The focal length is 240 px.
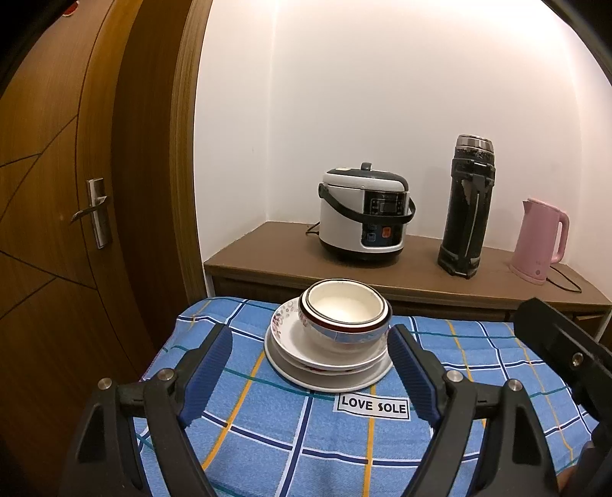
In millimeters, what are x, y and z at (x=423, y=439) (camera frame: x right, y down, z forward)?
(132, 203, 190)

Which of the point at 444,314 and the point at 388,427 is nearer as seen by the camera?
the point at 388,427

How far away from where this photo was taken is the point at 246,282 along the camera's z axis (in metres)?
0.494

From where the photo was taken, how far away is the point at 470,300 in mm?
400

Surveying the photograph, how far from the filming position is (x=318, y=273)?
1.542ft

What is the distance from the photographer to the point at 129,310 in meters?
0.472

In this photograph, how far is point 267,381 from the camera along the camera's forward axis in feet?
0.902

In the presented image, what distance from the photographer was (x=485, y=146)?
14.36 inches

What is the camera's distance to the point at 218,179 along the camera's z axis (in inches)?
19.67

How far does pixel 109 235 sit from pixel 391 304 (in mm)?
643

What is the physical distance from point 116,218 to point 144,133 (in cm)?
21.8

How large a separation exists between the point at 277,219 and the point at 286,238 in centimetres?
20.3

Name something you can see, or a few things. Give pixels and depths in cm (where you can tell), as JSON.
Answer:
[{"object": "rice cooker", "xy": [363, 218], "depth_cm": 45.2}, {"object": "brown counter", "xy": [268, 252], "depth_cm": 56.3}, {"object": "pink kettle", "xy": [539, 241]}, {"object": "blue checked cloth", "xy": [291, 440], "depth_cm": 20.1}, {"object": "tall black thermos", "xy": [467, 207], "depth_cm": 41.6}, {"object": "wooden door", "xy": [57, 191]}]

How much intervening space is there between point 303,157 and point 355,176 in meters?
0.377

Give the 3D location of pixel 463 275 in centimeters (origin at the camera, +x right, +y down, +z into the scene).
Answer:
(36.5, 2.8, 46.8)

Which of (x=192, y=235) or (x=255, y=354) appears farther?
(x=192, y=235)

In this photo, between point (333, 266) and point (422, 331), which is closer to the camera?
point (422, 331)

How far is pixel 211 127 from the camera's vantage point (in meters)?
0.424
